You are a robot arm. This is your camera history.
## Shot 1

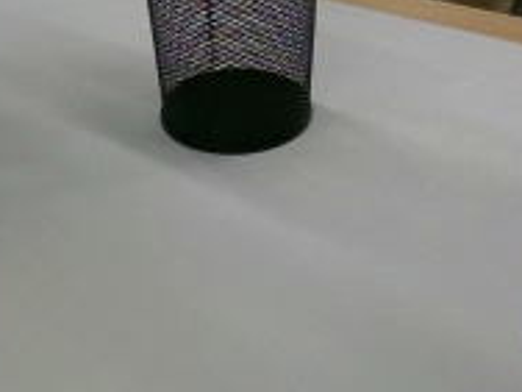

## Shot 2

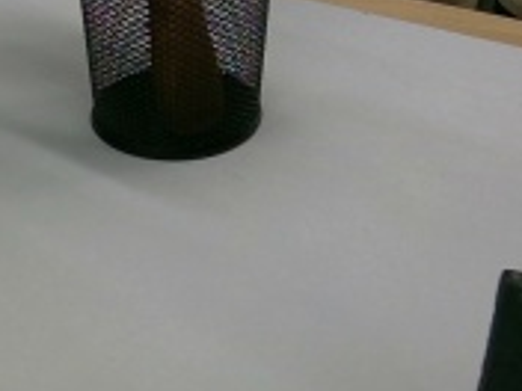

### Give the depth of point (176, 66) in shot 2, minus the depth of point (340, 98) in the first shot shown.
-7.8 cm.

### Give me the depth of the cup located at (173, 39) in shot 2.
About 26.4 cm.

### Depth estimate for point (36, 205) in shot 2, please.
About 25.8 cm.

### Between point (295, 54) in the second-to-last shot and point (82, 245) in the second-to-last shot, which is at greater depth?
Point (295, 54) in the second-to-last shot.

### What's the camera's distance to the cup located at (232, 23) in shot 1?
About 26.6 cm.

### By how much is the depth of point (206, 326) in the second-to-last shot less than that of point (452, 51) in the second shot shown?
18.2 cm.

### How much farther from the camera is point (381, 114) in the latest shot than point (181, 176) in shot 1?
4.7 cm.

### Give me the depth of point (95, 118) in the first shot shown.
About 33.4 cm.

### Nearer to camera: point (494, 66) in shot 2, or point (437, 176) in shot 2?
Point (437, 176) in shot 2.

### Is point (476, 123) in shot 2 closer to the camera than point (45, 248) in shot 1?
Nope.

